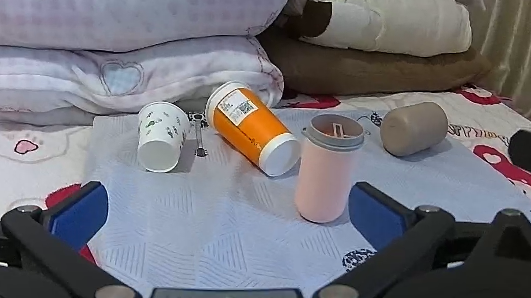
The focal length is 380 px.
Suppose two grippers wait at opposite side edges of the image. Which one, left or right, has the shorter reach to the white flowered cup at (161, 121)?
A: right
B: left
B
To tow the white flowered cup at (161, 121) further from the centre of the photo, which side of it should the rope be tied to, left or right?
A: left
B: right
A
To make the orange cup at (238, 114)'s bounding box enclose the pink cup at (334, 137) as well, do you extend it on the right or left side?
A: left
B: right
B
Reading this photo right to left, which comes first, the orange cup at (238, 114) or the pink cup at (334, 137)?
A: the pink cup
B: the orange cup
A
